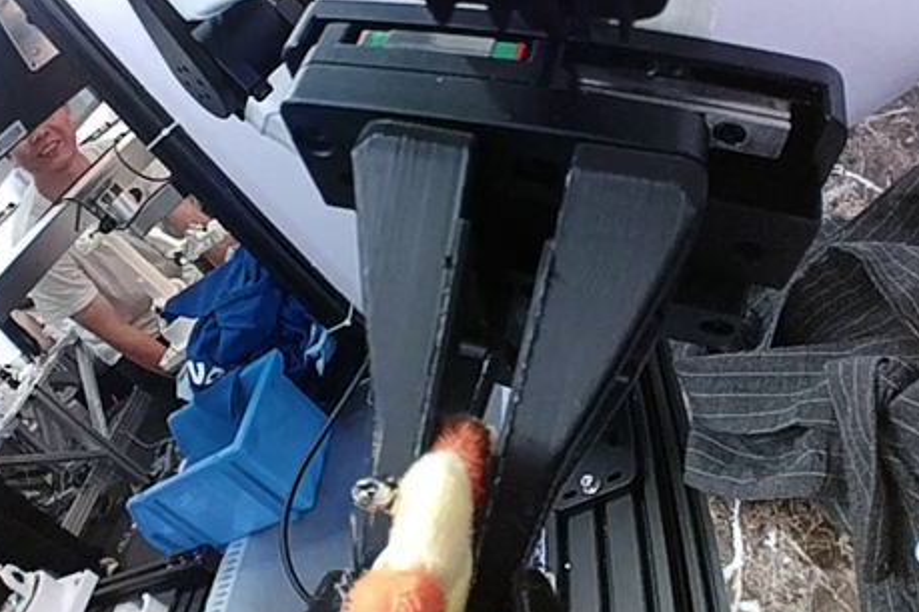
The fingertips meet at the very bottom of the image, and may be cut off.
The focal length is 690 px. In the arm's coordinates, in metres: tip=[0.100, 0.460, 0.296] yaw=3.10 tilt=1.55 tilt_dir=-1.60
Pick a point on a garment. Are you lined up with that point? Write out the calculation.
Garment: pixel (913, 395)
Spot straight below the gripper: (437, 598)
Error right in the image ≈ 0.121 m
Error up in the image ≈ 0.123 m
Image right, in the arm's axes = (cos(yaw), sin(yaw)) = (cos(3.10), sin(3.10)) = (-0.999, 0.042)
Image up, in the arm's axes = (-sin(yaw), cos(yaw)) = (-0.042, -0.999)
Move = error right × image right + error up × image up = 0.121 × (-0.999, 0.042) + 0.123 × (-0.042, -0.999) = (-0.126, -0.118) m
Target = tip + move = (0.100, 0.460) + (-0.126, -0.118) = (-0.026, 0.342) m
Distance to move = √((-0.126)² + (-0.118)²) = 0.173 m
Lined up (within 0.02 m)? 0.173 ≥ 0.02, so no
